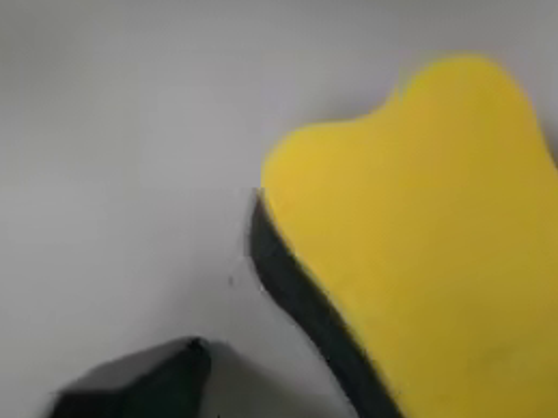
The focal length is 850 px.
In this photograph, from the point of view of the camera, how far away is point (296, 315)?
0.102 metres

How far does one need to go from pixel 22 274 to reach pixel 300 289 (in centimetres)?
3.4

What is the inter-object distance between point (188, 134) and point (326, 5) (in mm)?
26

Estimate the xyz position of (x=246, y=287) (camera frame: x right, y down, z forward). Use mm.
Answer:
(-4, 10, 106)

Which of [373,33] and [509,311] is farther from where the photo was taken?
[373,33]

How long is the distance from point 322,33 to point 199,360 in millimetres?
47

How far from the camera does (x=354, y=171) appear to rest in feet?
0.309

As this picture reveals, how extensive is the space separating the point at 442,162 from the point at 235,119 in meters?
0.030

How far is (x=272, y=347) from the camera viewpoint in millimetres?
104

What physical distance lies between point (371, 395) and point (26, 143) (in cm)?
5.2

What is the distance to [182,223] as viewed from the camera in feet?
0.354

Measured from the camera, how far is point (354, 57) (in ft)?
0.380

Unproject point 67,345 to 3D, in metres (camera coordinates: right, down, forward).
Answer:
(-0.025, 0.016, 0.104)

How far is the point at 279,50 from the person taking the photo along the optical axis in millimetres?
115

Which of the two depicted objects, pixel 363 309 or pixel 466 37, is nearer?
pixel 363 309

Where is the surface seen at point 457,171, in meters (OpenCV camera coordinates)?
(0.020, -0.004, 0.095)

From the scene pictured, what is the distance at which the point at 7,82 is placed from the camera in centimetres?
11.2

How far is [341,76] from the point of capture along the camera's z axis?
115 millimetres

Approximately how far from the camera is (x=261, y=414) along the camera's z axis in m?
0.102
